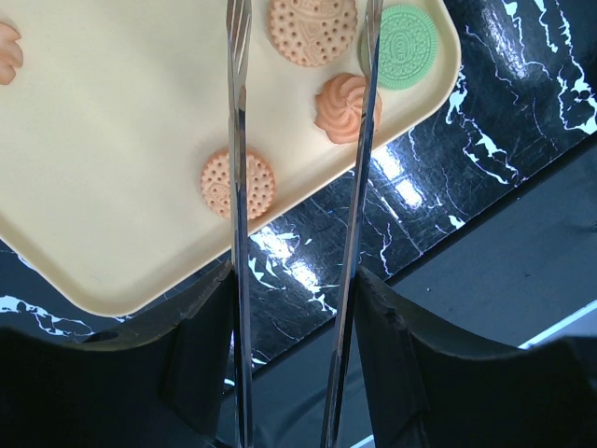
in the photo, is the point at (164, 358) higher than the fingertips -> no
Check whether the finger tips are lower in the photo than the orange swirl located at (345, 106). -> yes
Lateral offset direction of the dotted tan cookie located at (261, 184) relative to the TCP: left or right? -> left
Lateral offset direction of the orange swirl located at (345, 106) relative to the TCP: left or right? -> right
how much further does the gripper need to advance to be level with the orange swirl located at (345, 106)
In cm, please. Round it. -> 11 cm
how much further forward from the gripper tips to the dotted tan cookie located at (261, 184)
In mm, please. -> 89 mm
